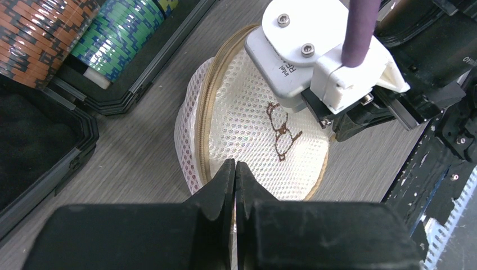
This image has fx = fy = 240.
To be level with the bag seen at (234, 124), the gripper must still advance 42 millimeters.
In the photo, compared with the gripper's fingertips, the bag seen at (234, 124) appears higher.
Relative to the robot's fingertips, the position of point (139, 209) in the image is lower.
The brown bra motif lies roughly 75 millimeters from the fingertips.
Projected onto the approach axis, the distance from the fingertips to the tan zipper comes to 73 millimeters.
